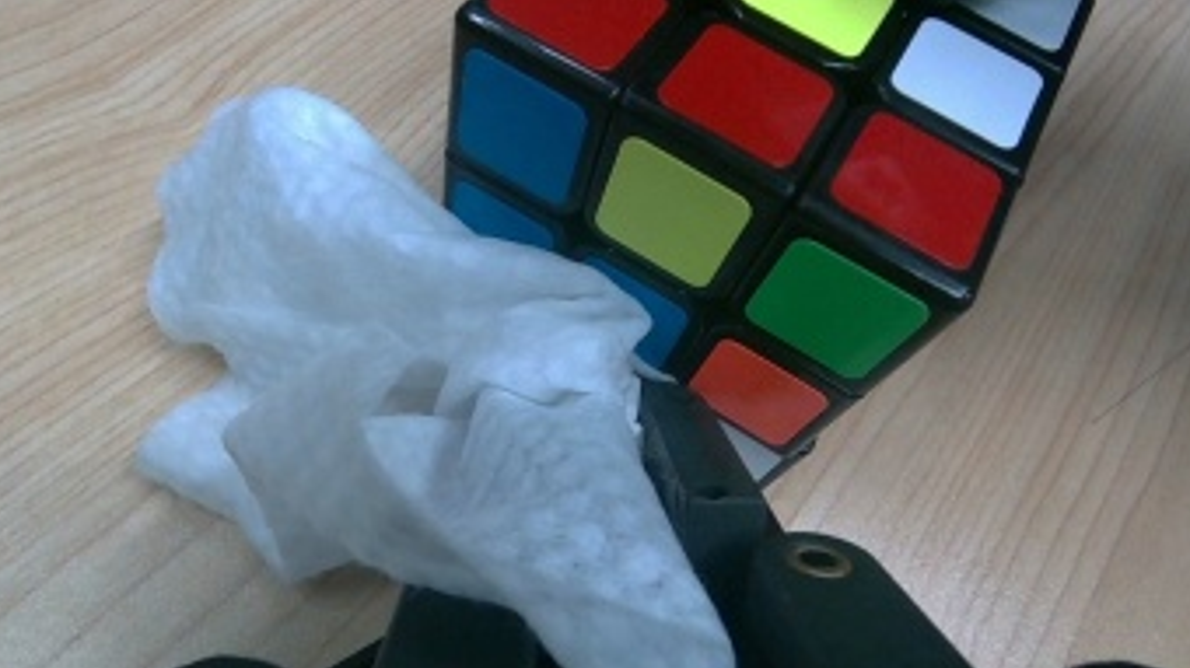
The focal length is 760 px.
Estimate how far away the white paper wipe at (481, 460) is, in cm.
7.9
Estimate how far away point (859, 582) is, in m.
0.068
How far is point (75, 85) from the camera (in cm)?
13.1
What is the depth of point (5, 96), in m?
0.128
